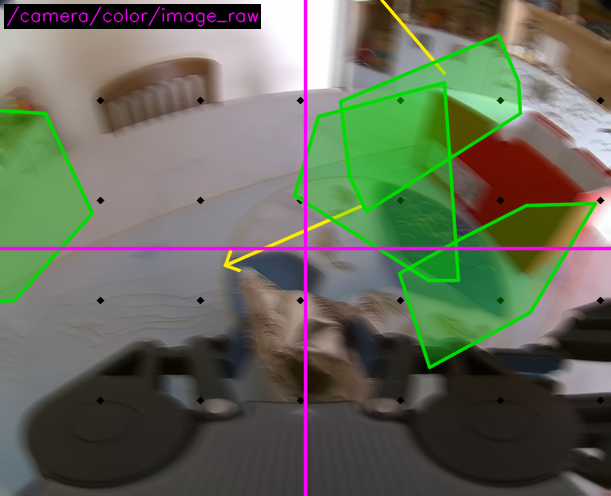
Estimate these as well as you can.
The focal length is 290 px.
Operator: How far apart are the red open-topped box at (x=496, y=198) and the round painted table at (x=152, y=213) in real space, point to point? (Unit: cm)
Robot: 35.4 centimetres.
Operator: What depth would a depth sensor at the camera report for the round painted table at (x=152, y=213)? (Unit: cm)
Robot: 26.3 centimetres.
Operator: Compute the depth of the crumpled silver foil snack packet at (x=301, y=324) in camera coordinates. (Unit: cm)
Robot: 13.8 centimetres.
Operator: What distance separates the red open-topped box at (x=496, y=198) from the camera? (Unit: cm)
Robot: 24.1 centimetres.
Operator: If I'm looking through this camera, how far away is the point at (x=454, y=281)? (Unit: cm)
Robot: 22.0 centimetres.
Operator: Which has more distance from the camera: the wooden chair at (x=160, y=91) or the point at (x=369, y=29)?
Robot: The point at (x=369, y=29).
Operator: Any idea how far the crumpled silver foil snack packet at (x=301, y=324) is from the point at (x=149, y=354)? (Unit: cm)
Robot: 7.5 centimetres.
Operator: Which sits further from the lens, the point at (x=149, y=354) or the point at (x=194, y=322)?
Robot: The point at (x=194, y=322).
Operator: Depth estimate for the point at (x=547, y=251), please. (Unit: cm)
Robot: 19.5 centimetres.
